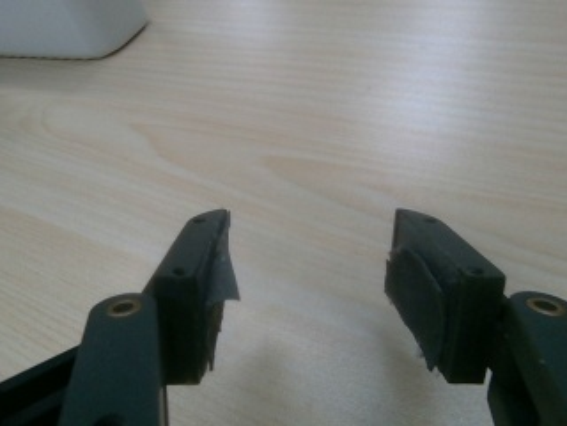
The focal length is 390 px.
Checking: how far is the spot at pixel (355, 347) from the spot at pixel (470, 320)? Use centimetres.
~5.2 centimeters
Where along the depth axis is the spot at pixel (401, 31), counting from the camera? Use centimetres.
~22.4 centimeters
Depth estimate for the spot at pixel (355, 347), please. Use centimetres.
~11.7 centimeters
Determine the distance from the spot at pixel (401, 31) to the spot at pixel (374, 189). Use centimetres.
~12.3 centimeters
Estimate the true distance between the spot at pixel (399, 107) and the spot at pixel (22, 375). Use centimetres.
~17.4 centimeters
How far back from the lens is the spot at pixel (399, 107)? Use centimetres.
~18.3 centimeters
How much distance separates the camera from the spot at pixel (374, 189)? Use centimetres.
~15.4 centimeters
depth from camera for the spot at pixel (284, 139)
Use centimetres.
~18.1 centimeters
